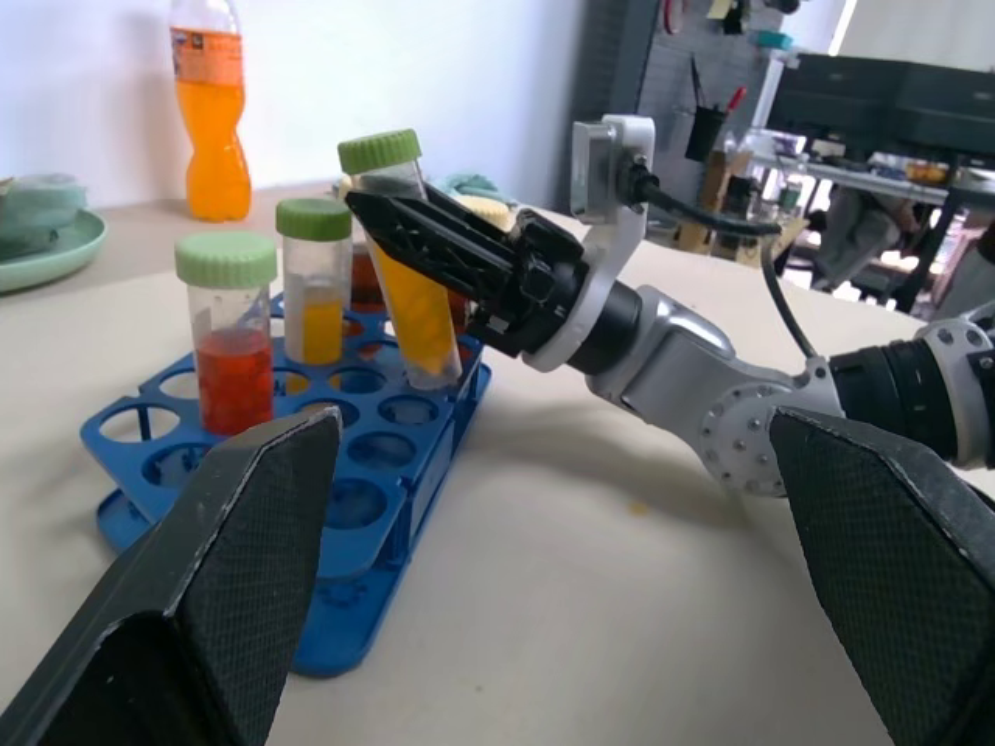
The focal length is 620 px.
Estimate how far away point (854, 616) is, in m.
0.078
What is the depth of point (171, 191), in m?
0.649
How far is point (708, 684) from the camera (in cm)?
21.1
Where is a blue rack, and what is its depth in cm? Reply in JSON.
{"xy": [401, 435], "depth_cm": 25.1}
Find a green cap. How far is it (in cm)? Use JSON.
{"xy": [229, 260], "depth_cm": 20.5}
